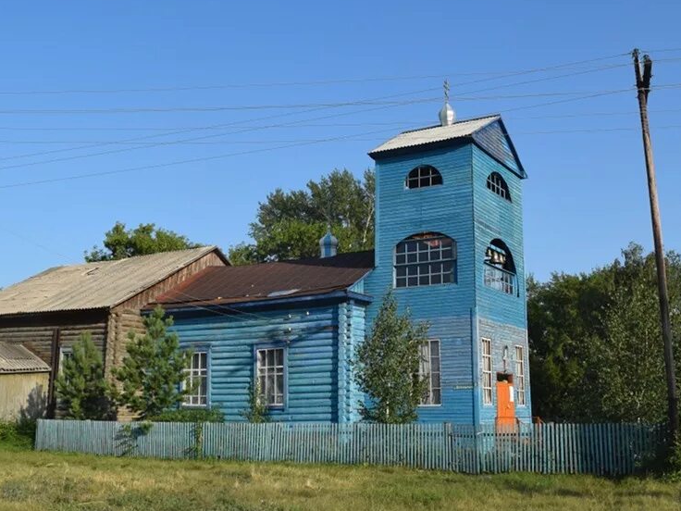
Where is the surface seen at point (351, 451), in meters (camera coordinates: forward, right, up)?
(20.41, 0.27, -4.86)

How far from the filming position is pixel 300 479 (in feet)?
58.0

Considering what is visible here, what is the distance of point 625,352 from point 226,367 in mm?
12606

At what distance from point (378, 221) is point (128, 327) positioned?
31.3ft

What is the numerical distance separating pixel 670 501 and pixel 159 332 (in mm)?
15992

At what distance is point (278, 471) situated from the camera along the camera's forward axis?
19.3 metres

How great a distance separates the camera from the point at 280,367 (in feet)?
83.6

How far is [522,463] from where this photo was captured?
18.5 m

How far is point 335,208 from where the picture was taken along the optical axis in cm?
6277

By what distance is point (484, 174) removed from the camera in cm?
2569

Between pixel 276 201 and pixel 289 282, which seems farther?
pixel 276 201

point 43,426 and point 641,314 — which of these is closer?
point 641,314

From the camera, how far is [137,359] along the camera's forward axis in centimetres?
2472

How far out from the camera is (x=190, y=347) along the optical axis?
27.3 meters

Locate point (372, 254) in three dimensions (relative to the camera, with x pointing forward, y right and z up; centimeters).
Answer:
(2811, 110, 5)

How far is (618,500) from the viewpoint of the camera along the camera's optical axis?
47.9 ft

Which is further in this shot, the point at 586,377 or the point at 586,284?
the point at 586,284

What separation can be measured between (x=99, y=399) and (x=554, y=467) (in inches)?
616

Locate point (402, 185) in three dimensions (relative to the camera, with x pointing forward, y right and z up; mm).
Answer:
(26150, 1962, 2225)

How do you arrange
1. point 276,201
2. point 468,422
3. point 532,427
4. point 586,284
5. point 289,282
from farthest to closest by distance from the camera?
point 276,201, point 586,284, point 289,282, point 468,422, point 532,427

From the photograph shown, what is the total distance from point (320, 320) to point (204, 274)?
343 inches

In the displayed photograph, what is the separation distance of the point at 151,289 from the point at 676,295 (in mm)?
30471

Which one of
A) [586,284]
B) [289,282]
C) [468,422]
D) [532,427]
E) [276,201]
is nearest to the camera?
[532,427]
